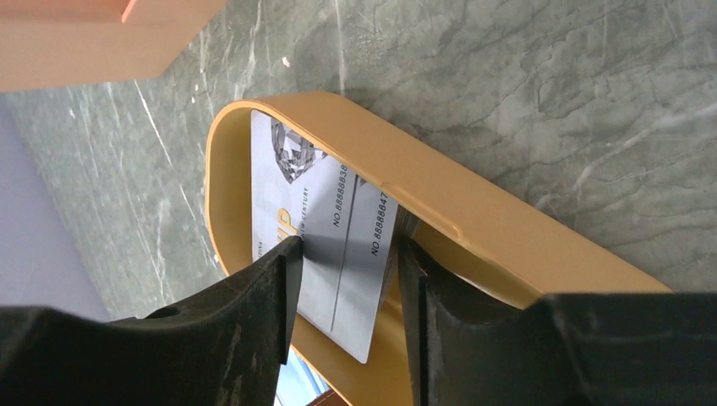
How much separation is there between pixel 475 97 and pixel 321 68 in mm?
69

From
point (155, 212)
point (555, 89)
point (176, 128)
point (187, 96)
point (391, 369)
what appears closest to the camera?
point (555, 89)

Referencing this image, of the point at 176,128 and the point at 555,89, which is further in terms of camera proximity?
the point at 176,128

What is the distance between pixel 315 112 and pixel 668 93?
0.098 meters

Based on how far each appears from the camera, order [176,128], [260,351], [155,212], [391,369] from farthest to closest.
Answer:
[155,212], [176,128], [391,369], [260,351]

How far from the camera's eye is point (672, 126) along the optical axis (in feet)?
0.302

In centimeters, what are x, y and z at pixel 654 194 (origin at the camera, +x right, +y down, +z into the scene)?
(7.9, -0.2, 9.9)

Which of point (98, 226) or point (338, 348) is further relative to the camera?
point (98, 226)

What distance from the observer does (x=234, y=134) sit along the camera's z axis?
0.147m

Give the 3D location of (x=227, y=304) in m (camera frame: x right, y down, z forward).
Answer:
(-0.030, 0.023, 0.080)

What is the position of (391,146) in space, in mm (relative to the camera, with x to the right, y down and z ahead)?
(9, -17, 118)

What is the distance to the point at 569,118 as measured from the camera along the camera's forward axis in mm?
105

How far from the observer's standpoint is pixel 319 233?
13.7cm

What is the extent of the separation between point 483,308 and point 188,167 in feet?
0.807

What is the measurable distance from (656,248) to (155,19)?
0.219 metres

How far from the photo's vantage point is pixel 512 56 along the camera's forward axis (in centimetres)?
10.9

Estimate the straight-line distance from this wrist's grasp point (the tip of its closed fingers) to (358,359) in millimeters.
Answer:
47

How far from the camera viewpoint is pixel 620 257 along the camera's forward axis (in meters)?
0.102

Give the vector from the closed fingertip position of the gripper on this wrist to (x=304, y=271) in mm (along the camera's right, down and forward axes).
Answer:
(-19, 10, 2)

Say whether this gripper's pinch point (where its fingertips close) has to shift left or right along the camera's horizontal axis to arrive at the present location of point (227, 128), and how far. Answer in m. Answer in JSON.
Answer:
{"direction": "left", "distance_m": 0.048}

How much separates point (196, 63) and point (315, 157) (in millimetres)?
137

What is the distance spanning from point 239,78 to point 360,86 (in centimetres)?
8.1

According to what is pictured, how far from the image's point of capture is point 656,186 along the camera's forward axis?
0.098m

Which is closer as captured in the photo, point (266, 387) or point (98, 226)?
point (266, 387)

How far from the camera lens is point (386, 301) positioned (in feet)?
0.564

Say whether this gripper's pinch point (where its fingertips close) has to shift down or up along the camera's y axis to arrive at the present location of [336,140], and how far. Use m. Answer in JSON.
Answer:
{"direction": "up", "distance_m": 0.037}

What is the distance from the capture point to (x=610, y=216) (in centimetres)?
10.8
